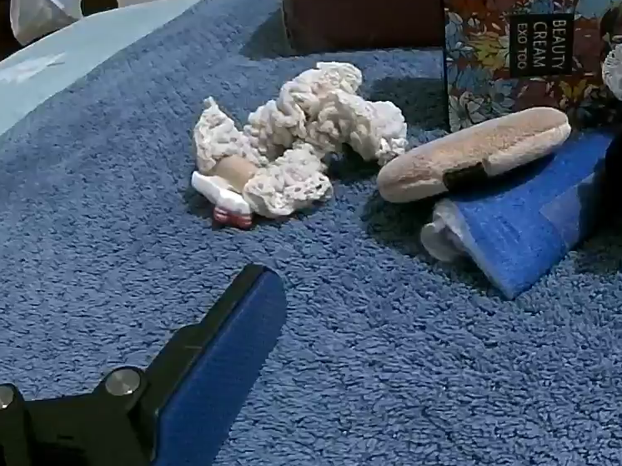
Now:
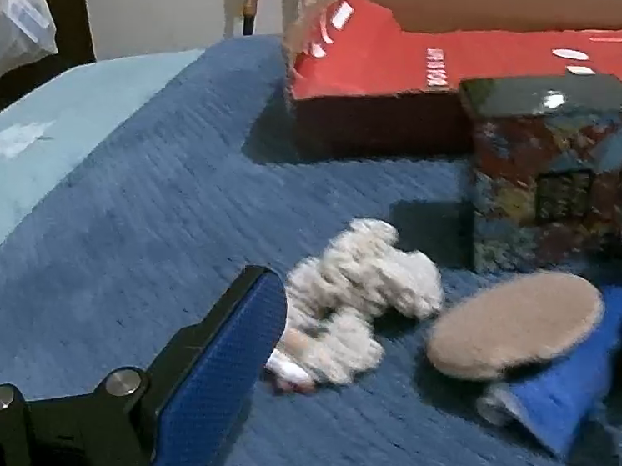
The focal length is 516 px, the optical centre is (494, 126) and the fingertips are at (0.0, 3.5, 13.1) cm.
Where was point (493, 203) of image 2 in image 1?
[465, 48]
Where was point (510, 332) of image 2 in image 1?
[461, 143]
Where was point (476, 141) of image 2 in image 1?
out of view
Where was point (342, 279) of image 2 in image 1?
[297, 110]
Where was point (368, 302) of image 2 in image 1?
[322, 134]
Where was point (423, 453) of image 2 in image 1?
[353, 289]
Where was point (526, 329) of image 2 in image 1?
[479, 141]
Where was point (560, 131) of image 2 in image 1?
out of view
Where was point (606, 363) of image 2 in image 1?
[578, 203]
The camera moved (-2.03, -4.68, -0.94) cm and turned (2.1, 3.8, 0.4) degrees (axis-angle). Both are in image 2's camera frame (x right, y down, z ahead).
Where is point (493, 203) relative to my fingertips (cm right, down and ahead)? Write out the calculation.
In image 1: (465, 48)
Lens distortion: small
With the camera's turn undone = (465, 48) rotated by (-2.1, -3.8, -0.4) degrees = (430, 67)
Parallax in y = 67 − 203 = -136 px
Pixels from centre = 67 − 126 = -59 px
Depth = (focal length × move down − pixels from centre × move ahead) / parallax = (516 × (-4.68) − (-59) × (-0.94)) / (-136) = (-2414.88 − 55.46) / (-136) = -2470.34 / (-136) = 18.2 cm
Right of the camera = (x − centre x) × depth / focal length = (493 − 494) × 18.2 / 516 = 0.0 cm
Down from the camera = (y − centre y) × depth / focal length = (203 − 126) × 18.2 / 516 = 2.7 cm
From the fingertips = (right, down, depth) − fingertips = (0.0, 2.7, 18.2) − (0.0, 3.5, 13.1) = (0.0, -0.8, 5.1) cm
If I closed now, would that point be between the fingertips? no
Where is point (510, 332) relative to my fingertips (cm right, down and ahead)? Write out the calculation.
In image 1: (461, 143)
Lens distortion: small
With the camera's turn undone = (461, 143) rotated by (-2.1, -3.8, -0.4) degrees = (427, 162)
Parallax in y = 162 − 332 = -170 px
Pixels from centre = 162 − 126 = 36 px
Depth = (focal length × move down − pixels from centre × move ahead) / parallax = (516 × (-4.68) − 36 × (-0.94)) / (-170) = (-2414.88 − (-33.84)) / (-170) = -2381.04 / (-170) = 14.0 cm
Right of the camera ≈ 0.5 cm
Down from the camera ≈ 5.9 cm
From the fingertips = (right, down, depth) − fingertips = (0.5, 5.9, 14.0) − (0.0, 3.5, 13.1) = (0.5, 2.4, 0.9) cm
If I closed now, would that point be between the fingertips? no
